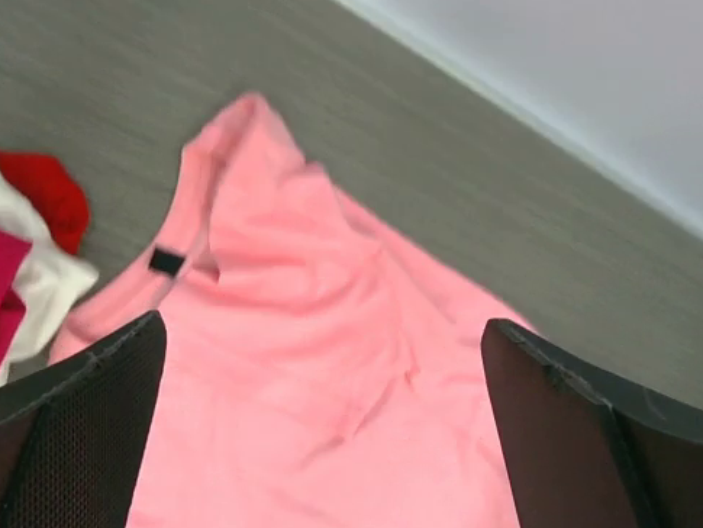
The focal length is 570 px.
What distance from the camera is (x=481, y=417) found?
468 mm

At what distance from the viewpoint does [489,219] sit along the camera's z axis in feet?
1.554

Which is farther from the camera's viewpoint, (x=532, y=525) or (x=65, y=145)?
(x=65, y=145)

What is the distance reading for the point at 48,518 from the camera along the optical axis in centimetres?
8.6

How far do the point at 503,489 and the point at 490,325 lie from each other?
38.4 centimetres

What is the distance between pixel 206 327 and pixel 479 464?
0.821 feet

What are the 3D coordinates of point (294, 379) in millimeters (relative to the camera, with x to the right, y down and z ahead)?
(-40, 82, 406)

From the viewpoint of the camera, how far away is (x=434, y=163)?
45.4 cm

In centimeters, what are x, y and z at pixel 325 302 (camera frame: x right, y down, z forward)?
(-1.9, 2.8, 41.6)

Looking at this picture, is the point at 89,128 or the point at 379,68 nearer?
the point at 89,128

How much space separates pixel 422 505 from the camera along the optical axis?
44.6 centimetres

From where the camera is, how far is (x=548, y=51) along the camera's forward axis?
428mm

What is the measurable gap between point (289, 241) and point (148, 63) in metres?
0.151

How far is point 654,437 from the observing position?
7.3 centimetres

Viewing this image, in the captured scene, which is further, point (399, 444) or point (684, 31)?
point (399, 444)

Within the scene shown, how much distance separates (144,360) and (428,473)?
0.365 meters

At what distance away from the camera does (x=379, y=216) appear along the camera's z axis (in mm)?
434

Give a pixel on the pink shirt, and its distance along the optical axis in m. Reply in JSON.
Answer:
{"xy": [312, 399], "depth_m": 0.411}
